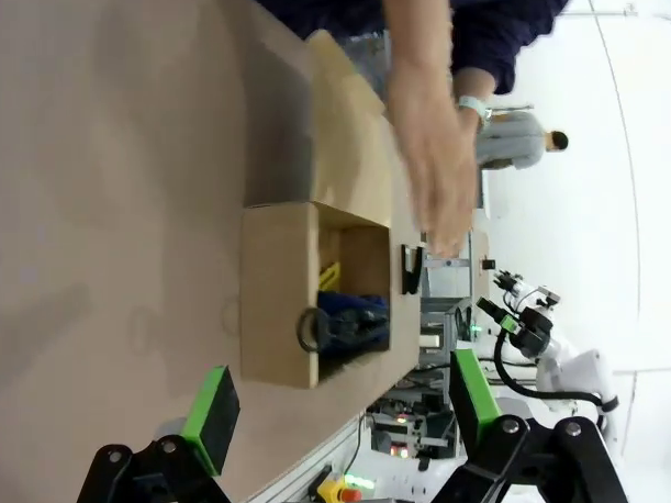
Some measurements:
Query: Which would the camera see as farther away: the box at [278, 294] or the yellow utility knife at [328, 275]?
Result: That's the yellow utility knife.
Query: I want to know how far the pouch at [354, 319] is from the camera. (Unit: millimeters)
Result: Its depth is about 393 millimeters.
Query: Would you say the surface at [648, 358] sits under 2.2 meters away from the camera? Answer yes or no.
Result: no
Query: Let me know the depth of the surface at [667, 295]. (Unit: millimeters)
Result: Roughly 3003 millimeters.
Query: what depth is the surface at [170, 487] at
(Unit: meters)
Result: It's about 0.082 meters away.
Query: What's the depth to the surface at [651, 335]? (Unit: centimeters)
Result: 308.0 centimeters, roughly.
